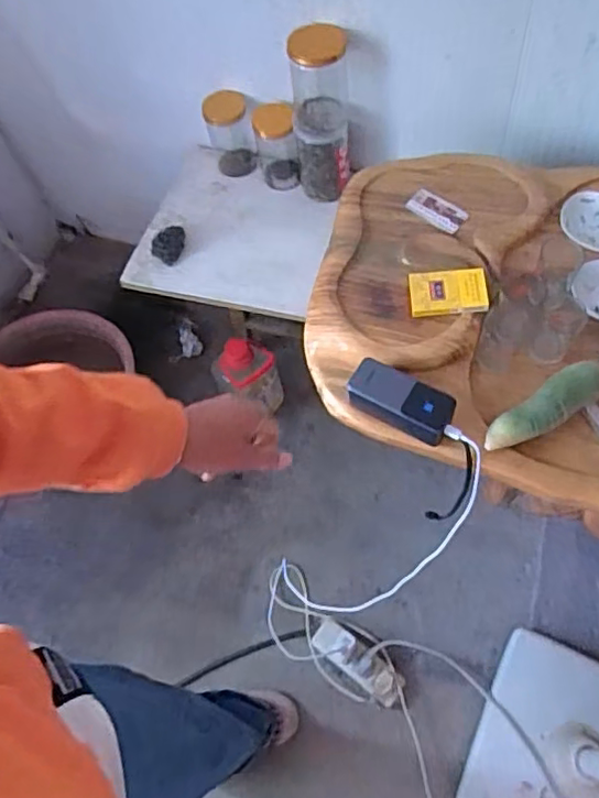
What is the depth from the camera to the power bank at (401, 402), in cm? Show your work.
Opposite edges: (351, 375), (449, 425)
True size across the view ≈ 13.8 cm
Apparent size = √((449 − 351)² + (425 − 375)²) = 110 px
Focal length ≈ 630 px
Depth = focal length × true size / apparent size = 630 × 13.8 / 110 = 79.0 cm
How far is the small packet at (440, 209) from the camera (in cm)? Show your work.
Opposite edges: (410, 196), (462, 226)
True size across the view ≈ 9.1 cm
Apparent size = √((462 − 410)² + (226 − 196)²) = 60 px
Depth = focal length × true size / apparent size = 630 × 9.1 / 60 = 95.5 cm
